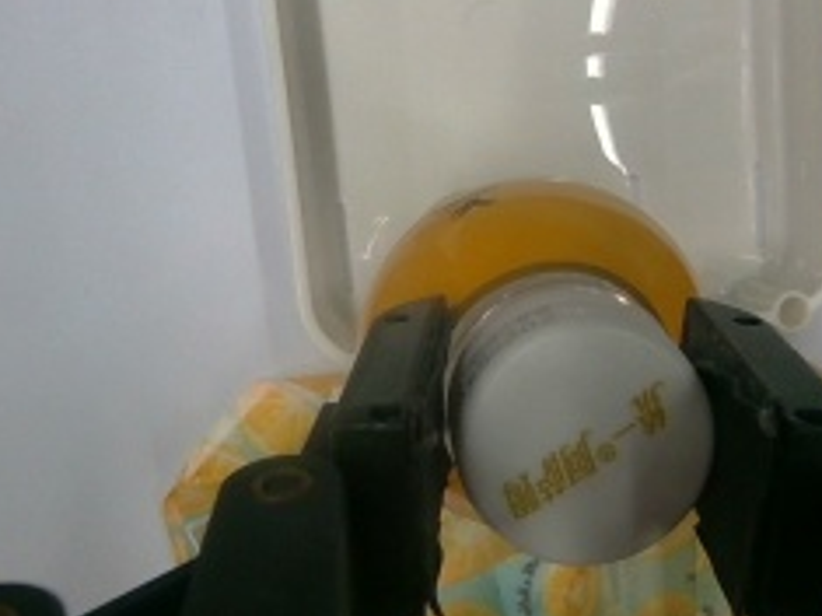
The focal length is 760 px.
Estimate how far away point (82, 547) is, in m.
0.304
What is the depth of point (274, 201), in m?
0.292
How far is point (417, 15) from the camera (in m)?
0.284
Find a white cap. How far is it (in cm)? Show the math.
Location: (578, 411)
Edges: (463, 474), (689, 361)
Span in the image = sqrt((689 - 463)^2 + (474 - 361)^2) = 253 px
True span: about 3.0 cm
Distance from the camera = focal length * true span / span in the image = 760 * 3.0 / 253 = 9.0 cm
